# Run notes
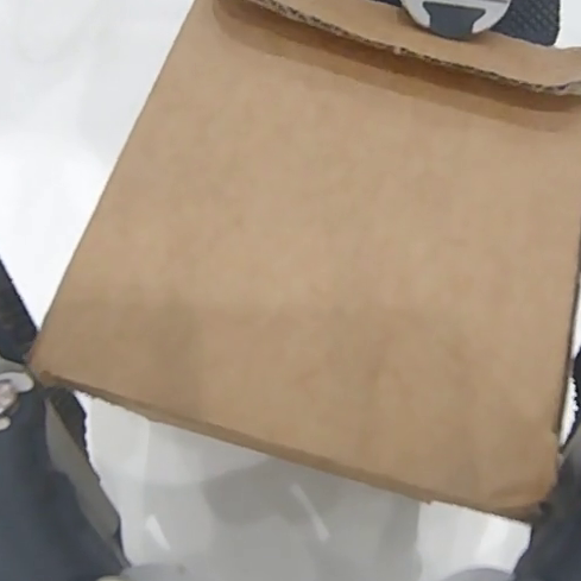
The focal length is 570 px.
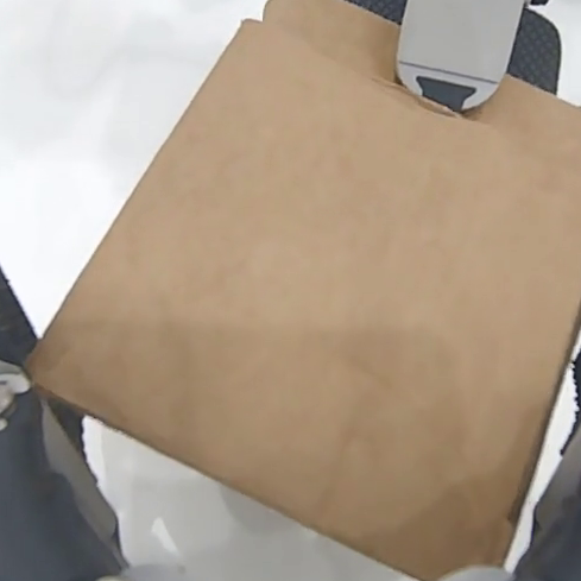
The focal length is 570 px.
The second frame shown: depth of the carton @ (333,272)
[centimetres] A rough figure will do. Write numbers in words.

Ten centimetres

